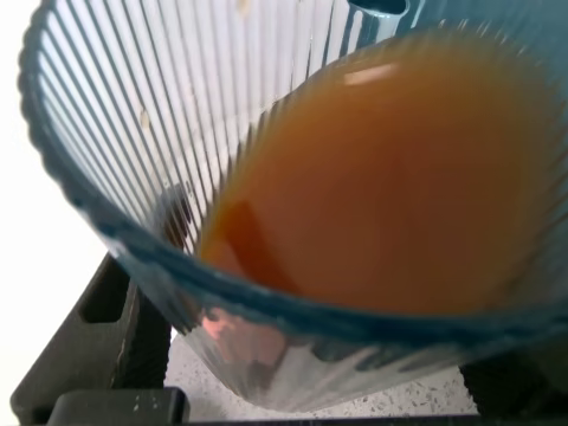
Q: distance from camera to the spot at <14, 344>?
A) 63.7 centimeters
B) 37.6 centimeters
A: B
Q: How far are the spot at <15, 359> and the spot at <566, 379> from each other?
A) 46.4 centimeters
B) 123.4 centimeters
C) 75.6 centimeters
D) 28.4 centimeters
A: A
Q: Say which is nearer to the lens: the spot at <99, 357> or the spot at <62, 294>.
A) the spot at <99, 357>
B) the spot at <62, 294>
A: A
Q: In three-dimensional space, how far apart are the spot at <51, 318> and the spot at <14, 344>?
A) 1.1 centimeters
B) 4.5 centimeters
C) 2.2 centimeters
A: B
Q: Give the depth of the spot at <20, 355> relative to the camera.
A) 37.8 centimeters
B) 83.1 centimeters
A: A
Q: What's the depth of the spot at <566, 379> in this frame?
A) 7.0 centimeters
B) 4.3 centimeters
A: A
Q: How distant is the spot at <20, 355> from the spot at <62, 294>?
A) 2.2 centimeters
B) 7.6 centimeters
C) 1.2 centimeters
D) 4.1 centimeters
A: B
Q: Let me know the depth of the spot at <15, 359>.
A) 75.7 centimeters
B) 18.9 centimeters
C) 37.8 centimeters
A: C
